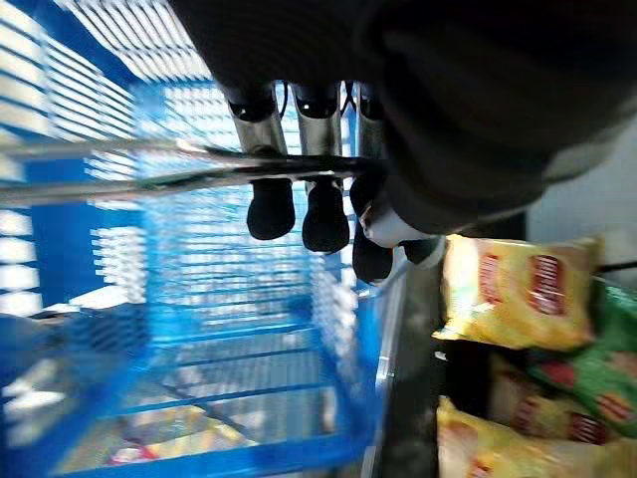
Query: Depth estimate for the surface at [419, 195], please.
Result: 2.8 in
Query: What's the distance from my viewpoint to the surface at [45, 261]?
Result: 9.0 in
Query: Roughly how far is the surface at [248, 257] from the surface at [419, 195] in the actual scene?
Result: 13.1 in
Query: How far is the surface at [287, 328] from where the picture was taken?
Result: 15.4 in
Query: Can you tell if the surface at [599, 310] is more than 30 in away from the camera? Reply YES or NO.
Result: NO
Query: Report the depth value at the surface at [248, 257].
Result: 15.0 in
